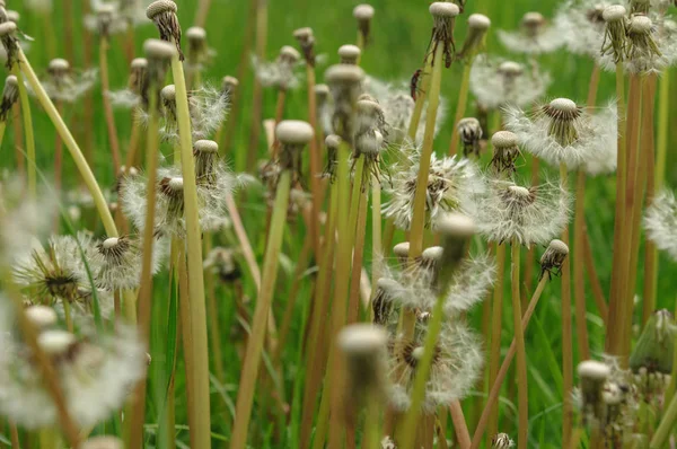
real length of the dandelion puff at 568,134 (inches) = 1.8
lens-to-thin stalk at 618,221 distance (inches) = 20.9
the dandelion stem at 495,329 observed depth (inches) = 19.9
